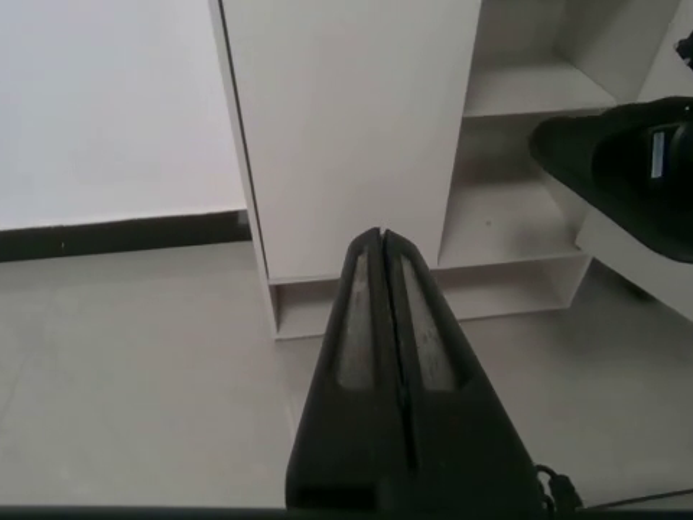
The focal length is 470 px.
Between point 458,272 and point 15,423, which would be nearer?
point 15,423

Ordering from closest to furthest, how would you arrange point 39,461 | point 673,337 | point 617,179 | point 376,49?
point 617,179 → point 376,49 → point 39,461 → point 673,337

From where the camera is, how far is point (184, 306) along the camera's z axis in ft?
2.206

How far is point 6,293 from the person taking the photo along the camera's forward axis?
686mm

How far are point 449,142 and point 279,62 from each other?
0.177m

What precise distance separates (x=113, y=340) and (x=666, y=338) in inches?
30.01

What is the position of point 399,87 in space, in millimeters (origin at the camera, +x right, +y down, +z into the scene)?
(46, -150, 413)

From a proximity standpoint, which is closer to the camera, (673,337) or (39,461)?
(39,461)

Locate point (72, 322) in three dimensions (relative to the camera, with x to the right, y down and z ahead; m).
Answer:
(-0.384, 0.088, 0.654)

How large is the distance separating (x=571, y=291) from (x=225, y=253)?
19.99 inches

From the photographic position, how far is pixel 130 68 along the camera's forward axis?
582 millimetres

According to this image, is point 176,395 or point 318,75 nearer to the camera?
point 318,75

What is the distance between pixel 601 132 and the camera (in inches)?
12.54

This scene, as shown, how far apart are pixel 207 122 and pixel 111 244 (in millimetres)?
256

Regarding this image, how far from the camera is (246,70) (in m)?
0.382

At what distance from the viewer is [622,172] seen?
1.038ft

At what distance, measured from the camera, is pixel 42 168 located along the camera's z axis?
25.44 inches

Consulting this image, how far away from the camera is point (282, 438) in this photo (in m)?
0.547

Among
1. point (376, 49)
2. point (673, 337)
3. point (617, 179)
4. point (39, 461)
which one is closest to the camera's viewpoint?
point (617, 179)

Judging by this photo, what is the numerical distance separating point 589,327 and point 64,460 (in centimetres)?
69.0

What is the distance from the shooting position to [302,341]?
0.637 meters

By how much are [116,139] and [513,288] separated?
593 millimetres

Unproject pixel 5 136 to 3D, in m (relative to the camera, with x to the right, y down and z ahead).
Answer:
(-0.448, -0.162, 0.612)
